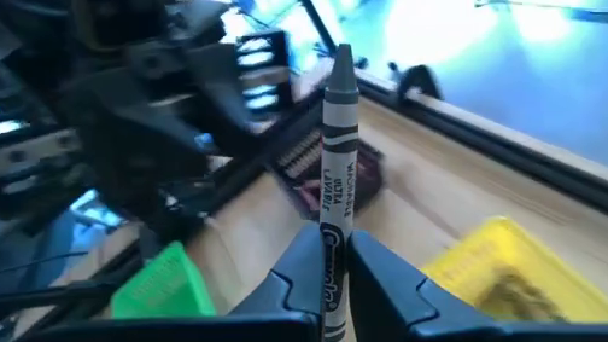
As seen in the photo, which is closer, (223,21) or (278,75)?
(223,21)

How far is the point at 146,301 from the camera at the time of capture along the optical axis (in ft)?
1.73

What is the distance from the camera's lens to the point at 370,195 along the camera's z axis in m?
0.46

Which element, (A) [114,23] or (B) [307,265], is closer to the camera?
(B) [307,265]

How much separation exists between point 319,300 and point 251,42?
20.9cm

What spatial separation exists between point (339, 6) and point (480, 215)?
3.25m

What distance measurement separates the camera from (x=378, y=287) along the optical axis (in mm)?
72

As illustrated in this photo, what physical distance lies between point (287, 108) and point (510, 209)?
0.24 meters

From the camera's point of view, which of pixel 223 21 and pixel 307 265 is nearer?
pixel 307 265

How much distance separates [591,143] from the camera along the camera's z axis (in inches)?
52.65

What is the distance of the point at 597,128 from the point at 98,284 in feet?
5.19

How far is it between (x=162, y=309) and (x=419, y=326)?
0.54 meters

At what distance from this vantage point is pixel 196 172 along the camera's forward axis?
6.29 inches

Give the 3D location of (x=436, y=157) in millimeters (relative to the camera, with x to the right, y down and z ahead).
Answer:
(157, -16, 463)

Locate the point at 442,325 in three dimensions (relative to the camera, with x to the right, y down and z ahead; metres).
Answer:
(0.020, 0.023, 0.057)

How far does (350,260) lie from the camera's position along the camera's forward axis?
91 mm

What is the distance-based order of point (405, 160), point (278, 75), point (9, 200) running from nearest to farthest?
1. point (9, 200)
2. point (278, 75)
3. point (405, 160)

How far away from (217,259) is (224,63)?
389 mm

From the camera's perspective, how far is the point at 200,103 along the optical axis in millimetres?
205

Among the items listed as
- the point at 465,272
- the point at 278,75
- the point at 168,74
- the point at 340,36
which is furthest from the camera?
the point at 340,36

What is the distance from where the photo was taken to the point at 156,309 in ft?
1.74

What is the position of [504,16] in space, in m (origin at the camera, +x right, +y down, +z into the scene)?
(1.070, -0.823, 2.074)

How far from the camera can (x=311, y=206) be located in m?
0.49
